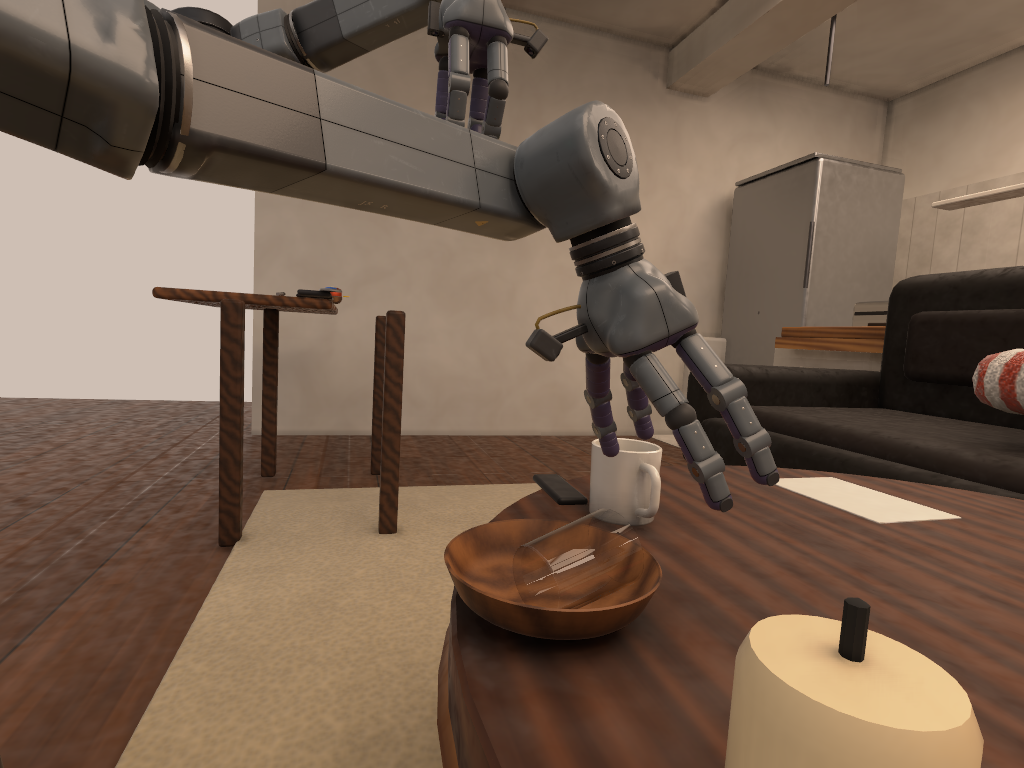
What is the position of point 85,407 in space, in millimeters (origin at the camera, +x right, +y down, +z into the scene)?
(-3134, 173, 3900)

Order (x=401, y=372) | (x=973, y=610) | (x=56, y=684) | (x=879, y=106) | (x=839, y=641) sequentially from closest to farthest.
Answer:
(x=839, y=641) < (x=973, y=610) < (x=56, y=684) < (x=401, y=372) < (x=879, y=106)

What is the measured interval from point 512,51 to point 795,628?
4010 mm

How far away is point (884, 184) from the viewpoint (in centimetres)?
338.1

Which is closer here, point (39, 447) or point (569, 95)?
point (39, 447)

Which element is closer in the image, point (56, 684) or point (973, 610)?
point (973, 610)

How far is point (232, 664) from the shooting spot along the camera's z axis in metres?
1.05

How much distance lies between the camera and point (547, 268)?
372.4cm

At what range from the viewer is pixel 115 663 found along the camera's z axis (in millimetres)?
1064

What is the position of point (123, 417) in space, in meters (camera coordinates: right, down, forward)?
(-2.639, 0.228, 3.606)

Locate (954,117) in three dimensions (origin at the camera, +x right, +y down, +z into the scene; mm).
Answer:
(3281, -1976, 3936)

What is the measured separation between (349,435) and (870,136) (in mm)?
4793

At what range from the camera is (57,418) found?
3444 mm

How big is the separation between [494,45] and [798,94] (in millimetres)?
4645

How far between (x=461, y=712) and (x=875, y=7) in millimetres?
4458

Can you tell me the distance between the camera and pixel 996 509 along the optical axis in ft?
2.73

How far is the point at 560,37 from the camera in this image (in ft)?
11.76

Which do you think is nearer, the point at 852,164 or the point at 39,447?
the point at 39,447

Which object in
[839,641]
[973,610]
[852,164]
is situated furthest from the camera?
[852,164]

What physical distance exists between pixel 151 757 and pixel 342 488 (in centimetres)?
143.9

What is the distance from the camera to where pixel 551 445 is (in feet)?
11.48

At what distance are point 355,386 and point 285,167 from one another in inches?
127.90

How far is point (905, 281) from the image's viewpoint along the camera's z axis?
2136 millimetres
